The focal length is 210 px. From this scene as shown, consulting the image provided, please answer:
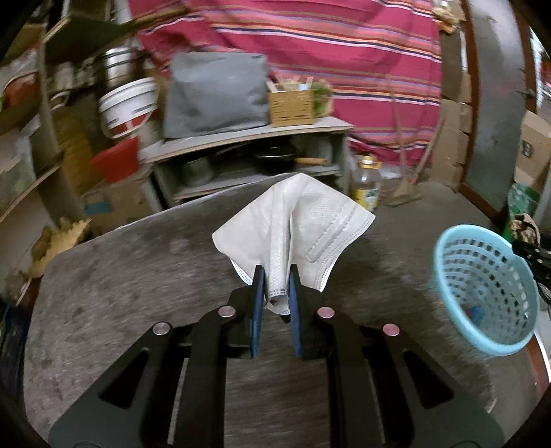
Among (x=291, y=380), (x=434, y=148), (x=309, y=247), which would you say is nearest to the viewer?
(x=309, y=247)

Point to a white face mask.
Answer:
[295,227]

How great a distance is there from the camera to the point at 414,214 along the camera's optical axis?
1090 mm

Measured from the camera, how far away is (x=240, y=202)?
0.412 metres

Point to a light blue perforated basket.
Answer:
(489, 293)

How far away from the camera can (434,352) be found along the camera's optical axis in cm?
13.9

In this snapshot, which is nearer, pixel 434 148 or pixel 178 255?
pixel 178 255

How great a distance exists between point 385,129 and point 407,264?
3.871 feet

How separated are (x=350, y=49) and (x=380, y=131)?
21.04 inches

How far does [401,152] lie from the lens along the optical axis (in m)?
1.147

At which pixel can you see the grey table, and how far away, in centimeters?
(138, 276), 28.5 centimeters

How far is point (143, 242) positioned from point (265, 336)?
28.7 cm

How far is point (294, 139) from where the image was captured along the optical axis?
0.895m

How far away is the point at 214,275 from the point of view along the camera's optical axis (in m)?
0.278

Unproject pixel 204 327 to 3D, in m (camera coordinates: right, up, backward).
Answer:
(-0.025, -0.037, -0.064)

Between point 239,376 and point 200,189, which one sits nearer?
point 239,376

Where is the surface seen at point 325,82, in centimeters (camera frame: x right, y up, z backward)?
(23.8, 65.0, -83.3)

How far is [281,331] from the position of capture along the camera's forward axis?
203 mm

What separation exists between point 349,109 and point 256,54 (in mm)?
645

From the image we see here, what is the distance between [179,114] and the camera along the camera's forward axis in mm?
769
